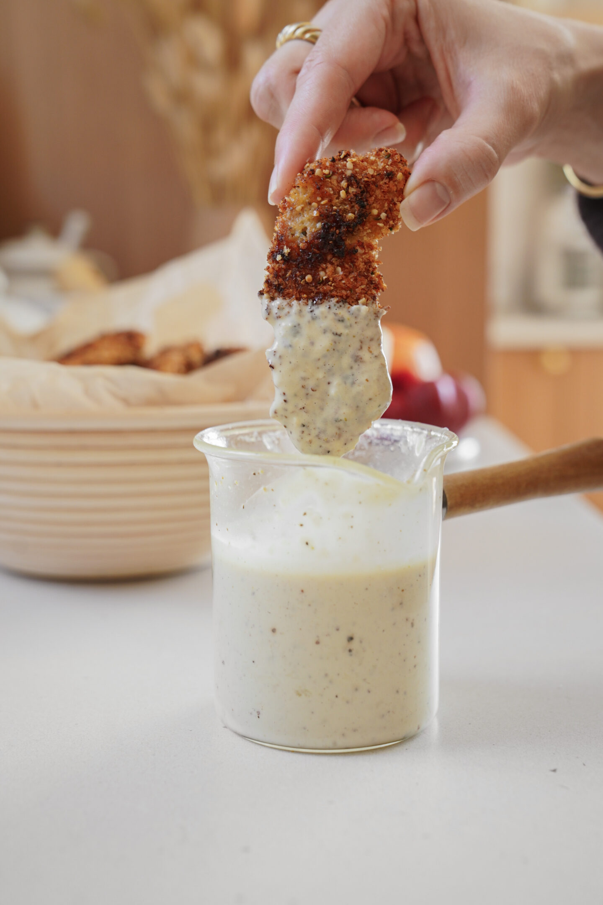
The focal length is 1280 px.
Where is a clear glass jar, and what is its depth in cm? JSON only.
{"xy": [325, 585], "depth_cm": 42.1}
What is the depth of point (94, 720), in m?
0.454
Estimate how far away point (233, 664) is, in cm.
43.9
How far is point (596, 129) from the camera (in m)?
0.594
